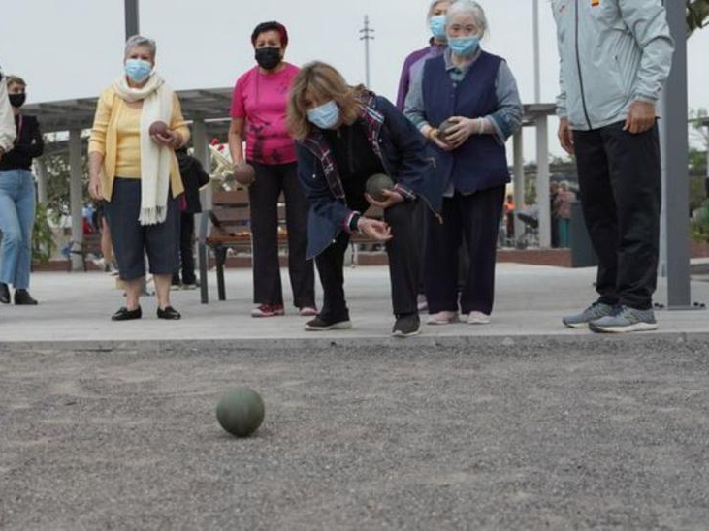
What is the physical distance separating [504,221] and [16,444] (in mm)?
30123

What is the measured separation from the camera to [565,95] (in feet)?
22.4

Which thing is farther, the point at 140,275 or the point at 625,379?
the point at 140,275

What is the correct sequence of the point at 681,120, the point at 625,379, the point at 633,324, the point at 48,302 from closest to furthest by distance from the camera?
the point at 625,379, the point at 633,324, the point at 681,120, the point at 48,302

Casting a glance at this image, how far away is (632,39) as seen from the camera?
6.58 metres

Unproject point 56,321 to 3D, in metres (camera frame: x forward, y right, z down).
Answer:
(8.27, -1.77, 0.33)

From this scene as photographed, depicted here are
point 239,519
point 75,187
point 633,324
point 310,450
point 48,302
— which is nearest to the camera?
point 239,519

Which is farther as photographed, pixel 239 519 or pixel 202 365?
pixel 202 365

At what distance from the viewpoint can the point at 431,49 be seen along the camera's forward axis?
312 inches

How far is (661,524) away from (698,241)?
2140cm

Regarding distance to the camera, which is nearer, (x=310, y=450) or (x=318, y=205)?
(x=310, y=450)

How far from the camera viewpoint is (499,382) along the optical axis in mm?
5251

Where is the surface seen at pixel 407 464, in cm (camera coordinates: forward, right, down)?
(370, 14, 52)

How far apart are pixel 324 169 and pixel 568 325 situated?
1348mm

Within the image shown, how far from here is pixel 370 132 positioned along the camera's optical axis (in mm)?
6469

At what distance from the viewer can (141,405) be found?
4844 mm

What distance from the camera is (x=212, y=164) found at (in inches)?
1192

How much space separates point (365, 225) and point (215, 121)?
19301 mm

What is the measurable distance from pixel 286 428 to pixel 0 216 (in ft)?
20.2

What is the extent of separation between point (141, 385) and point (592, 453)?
2124 millimetres

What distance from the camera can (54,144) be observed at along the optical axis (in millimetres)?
31642

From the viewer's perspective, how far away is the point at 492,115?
702 centimetres

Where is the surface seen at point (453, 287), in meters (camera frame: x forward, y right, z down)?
(7.19, 0.50, 0.11)
